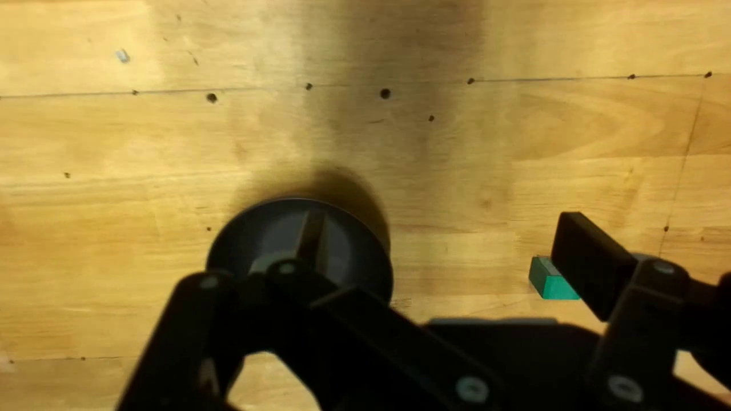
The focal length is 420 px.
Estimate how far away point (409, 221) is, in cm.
43.7
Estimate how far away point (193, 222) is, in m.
0.44
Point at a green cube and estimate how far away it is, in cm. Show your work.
Position in the image: (551, 286)
Edges: (532, 260), (563, 299)
Size in the image = sqrt((563 - 532)**2 + (299 - 260)**2) = 50 px
Actual size ~ 5.1 cm
Depth = focal length * actual size / size in the image = 420 * 5.1 / 50 = 42.8 cm
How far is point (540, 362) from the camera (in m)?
0.08
